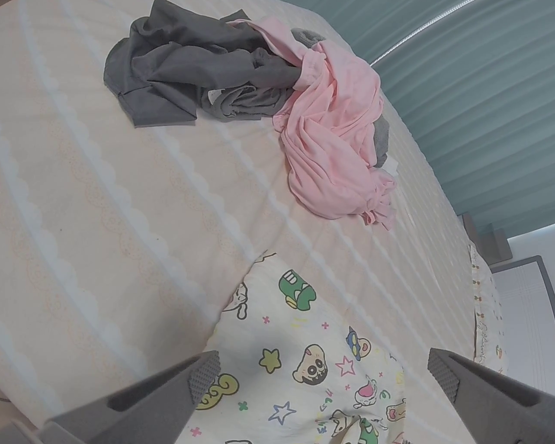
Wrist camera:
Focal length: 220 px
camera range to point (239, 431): 0.13 meters
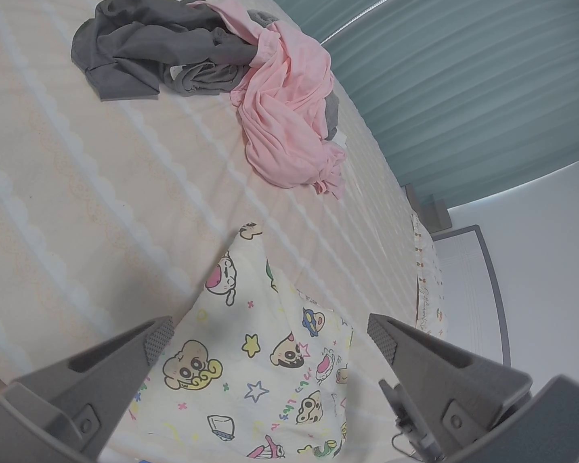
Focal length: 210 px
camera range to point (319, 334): 0.29 meters
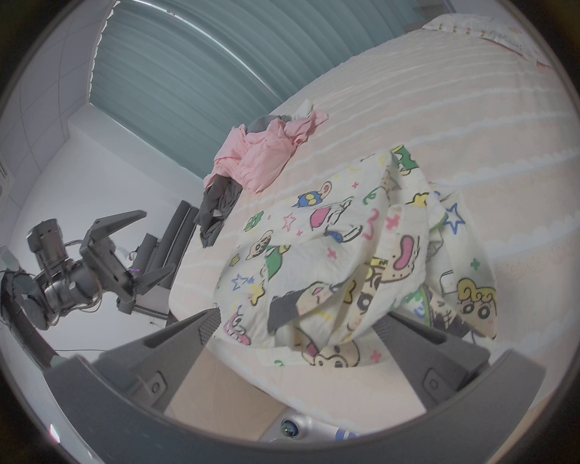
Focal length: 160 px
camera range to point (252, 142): 0.40 meters
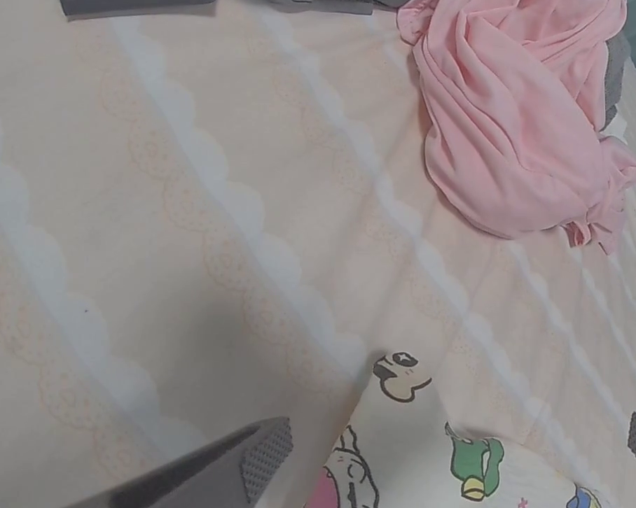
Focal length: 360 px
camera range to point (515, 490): 0.16 meters
